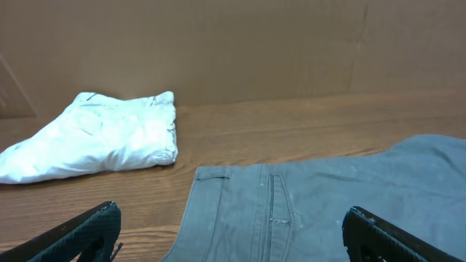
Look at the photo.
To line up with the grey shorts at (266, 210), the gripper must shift right.
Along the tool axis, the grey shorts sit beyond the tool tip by 0.163 m.
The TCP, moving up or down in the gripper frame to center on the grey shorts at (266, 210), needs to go 0.158 m down.
